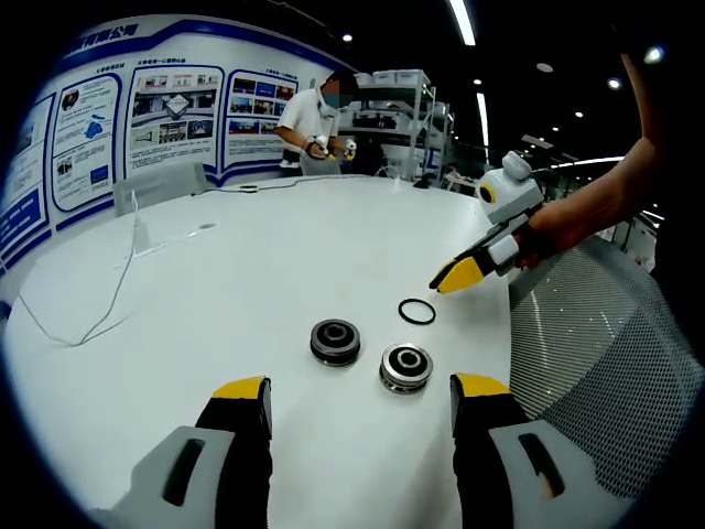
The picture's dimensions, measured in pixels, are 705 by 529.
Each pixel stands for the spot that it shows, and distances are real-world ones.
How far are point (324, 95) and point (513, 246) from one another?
63.29 inches

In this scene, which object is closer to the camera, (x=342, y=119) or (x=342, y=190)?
(x=342, y=190)

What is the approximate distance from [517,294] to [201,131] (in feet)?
7.893

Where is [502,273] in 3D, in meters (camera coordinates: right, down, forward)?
(0.167, 0.003, 0.234)

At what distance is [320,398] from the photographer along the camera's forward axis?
0.152 meters

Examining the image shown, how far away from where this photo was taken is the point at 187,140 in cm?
139.6

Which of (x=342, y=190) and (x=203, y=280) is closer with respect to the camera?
(x=203, y=280)

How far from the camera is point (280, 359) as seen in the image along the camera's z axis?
17.9cm

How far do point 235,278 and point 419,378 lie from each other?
253 millimetres

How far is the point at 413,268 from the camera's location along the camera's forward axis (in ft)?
1.169

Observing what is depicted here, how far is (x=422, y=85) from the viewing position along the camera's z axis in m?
1.775

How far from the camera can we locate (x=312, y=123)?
1.321 m

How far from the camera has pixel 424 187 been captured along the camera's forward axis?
56.16 inches

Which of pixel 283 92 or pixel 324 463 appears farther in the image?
pixel 283 92

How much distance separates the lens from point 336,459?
0.111 m

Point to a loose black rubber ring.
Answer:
[418, 311]

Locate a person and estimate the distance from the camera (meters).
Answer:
(306, 123), 1.310 meters

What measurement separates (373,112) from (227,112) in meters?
1.560

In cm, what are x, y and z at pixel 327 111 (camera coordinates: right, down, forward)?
(-21.4, -110.2, 134.0)
